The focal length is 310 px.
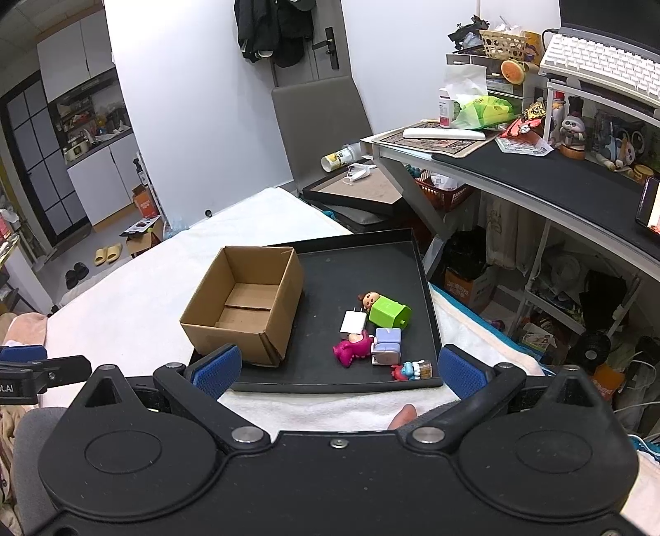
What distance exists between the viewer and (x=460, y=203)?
2.699 feet

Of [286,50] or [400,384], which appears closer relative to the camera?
[400,384]

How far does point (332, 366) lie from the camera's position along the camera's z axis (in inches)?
18.80

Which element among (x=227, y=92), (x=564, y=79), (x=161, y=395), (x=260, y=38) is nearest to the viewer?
(x=161, y=395)

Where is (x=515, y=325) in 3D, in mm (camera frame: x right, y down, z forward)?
(556, 163, 851)

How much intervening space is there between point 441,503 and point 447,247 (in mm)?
973

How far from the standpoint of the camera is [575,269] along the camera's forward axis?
0.651 m

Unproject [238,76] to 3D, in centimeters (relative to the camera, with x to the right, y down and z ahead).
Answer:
(-61.2, -120.6, 152.1)

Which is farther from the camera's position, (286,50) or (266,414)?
(286,50)

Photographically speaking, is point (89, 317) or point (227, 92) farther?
point (227, 92)

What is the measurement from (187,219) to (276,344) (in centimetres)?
166.7

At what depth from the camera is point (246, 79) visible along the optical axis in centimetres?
156.1

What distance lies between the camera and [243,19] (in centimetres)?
111.0

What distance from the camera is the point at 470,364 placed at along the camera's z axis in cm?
9.9

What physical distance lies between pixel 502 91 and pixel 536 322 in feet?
2.319

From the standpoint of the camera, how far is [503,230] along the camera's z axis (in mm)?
732

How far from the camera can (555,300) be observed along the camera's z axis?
2.327 feet

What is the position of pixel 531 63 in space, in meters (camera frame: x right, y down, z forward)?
(0.464, -0.507, 0.500)

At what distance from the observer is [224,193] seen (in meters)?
1.860

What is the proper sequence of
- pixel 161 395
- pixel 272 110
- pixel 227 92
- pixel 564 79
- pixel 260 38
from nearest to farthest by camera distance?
pixel 161 395
pixel 564 79
pixel 260 38
pixel 227 92
pixel 272 110

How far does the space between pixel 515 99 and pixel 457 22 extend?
36.2 centimetres

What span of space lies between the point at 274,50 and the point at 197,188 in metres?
0.964

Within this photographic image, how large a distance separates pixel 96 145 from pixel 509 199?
326.4 cm
